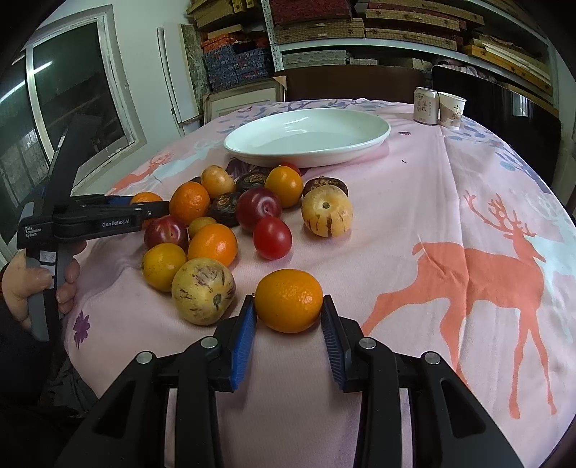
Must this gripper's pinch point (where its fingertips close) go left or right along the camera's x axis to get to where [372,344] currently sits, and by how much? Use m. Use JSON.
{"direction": "right", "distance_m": 0.030}

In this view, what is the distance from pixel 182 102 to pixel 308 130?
1.416 metres

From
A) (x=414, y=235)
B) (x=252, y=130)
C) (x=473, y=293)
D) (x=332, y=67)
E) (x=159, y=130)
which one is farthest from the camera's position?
(x=159, y=130)

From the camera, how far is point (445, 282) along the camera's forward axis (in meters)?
0.121

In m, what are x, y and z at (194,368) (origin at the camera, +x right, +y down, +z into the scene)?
(-0.031, 0.040, 0.060)

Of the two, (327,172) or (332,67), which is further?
(332,67)

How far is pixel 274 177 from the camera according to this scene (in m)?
0.193

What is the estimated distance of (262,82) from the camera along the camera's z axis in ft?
3.633

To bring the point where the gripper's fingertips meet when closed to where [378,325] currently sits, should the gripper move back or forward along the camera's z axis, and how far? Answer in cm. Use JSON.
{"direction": "back", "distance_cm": 1.9}

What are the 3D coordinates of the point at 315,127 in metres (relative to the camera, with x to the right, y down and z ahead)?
(0.048, -0.217, 0.366)

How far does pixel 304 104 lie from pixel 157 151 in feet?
3.626

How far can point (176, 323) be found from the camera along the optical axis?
12.2 cm

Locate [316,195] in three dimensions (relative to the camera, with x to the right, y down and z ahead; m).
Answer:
(0.021, -0.038, 0.164)

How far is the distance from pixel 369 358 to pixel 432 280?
0.292 feet

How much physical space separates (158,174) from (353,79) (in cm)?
116.5

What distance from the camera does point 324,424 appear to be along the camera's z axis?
0.074m

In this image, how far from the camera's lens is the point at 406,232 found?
161 millimetres

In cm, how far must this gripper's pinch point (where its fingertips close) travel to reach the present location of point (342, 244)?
6.4

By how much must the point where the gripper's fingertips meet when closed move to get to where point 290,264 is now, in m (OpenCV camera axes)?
(-0.001, -0.023, 0.028)

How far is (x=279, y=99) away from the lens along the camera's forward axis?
1.136 meters

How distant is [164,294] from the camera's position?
14.2 cm

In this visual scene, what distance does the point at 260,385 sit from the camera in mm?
94

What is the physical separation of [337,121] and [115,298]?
42.8cm

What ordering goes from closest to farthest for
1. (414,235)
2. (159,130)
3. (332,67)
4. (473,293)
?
1. (473,293)
2. (414,235)
3. (332,67)
4. (159,130)

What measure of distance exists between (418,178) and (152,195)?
1.011 ft

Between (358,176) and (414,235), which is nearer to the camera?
(414,235)

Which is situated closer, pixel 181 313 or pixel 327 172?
pixel 181 313
